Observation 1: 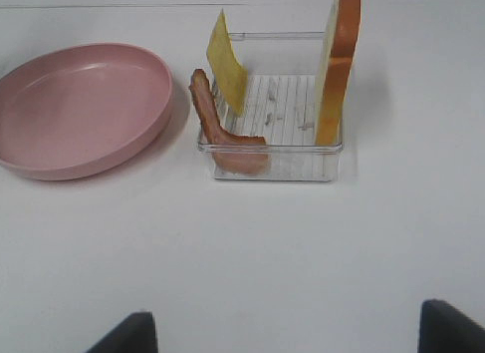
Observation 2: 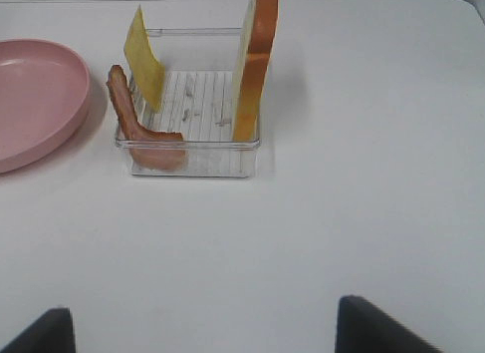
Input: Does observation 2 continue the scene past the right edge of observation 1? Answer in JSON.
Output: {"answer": "yes"}
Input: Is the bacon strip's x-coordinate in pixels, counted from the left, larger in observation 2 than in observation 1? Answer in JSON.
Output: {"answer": "no"}
